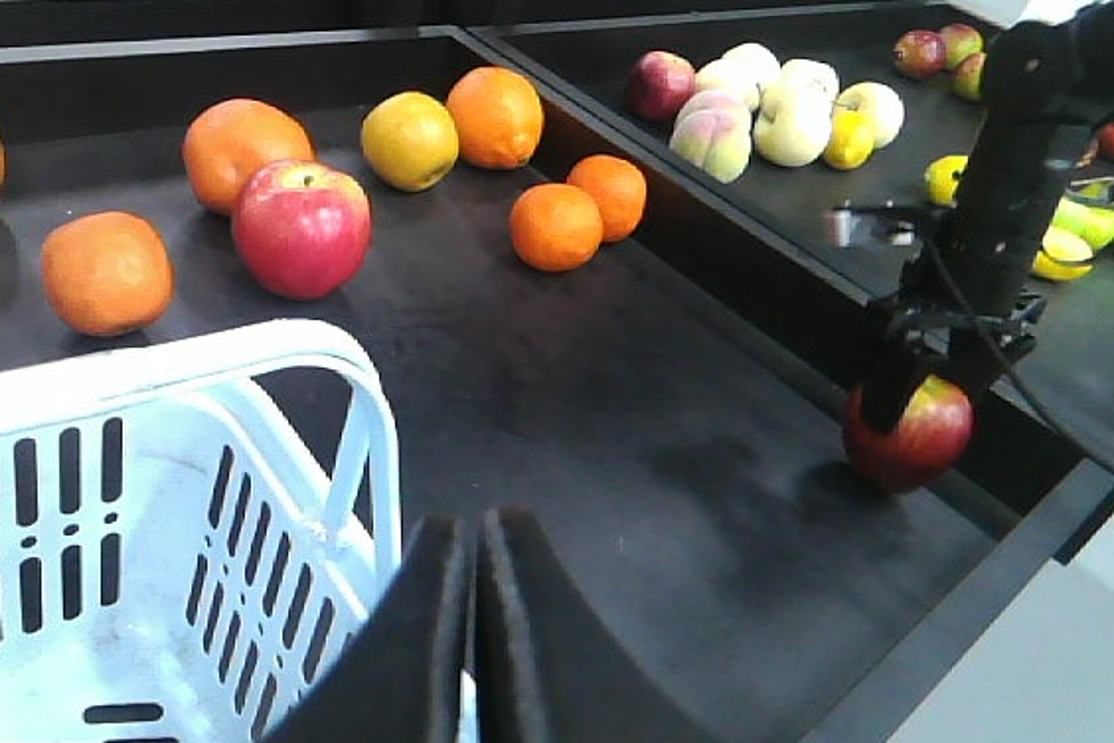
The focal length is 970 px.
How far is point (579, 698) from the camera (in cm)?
7.7
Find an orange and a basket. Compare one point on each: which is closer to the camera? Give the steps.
Orange: pixel (105, 259), depth ≈ 57.5 cm
Basket: pixel (117, 556), depth ≈ 43.6 cm
Depths: 43.6 < 57.5
Answer: basket
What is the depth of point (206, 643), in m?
0.447
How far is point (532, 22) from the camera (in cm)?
120.5
